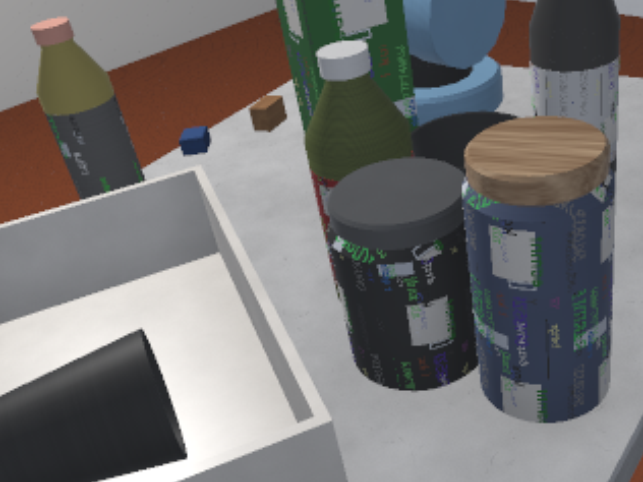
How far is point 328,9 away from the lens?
0.514m

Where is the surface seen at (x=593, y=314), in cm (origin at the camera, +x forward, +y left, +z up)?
(36.6, -13.1, -3.5)

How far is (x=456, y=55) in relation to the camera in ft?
2.316

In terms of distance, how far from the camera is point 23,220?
1.834 feet

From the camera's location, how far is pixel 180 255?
607mm

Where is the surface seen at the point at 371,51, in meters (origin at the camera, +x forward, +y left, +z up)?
(0.536, -0.035, 0.129)

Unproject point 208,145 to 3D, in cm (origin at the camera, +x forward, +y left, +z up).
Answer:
(80.1, 11.2, 9.6)

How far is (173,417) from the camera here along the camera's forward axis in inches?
17.86

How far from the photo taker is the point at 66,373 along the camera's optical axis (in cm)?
40.4

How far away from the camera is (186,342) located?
20.64 inches

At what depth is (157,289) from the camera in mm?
587

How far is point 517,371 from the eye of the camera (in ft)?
1.265
